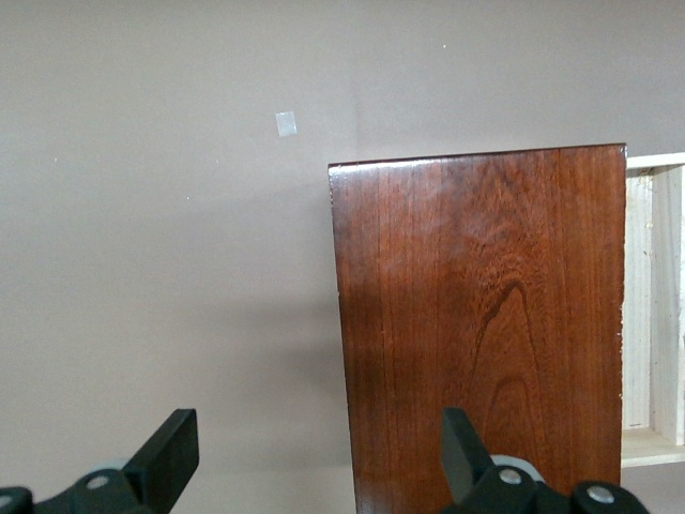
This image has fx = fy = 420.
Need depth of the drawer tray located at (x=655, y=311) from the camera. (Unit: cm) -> 45
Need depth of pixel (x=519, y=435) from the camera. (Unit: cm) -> 38
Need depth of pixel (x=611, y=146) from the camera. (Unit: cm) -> 35
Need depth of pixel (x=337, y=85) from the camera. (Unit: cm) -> 54
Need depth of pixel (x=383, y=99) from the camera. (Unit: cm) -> 54
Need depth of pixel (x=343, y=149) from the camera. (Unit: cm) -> 55
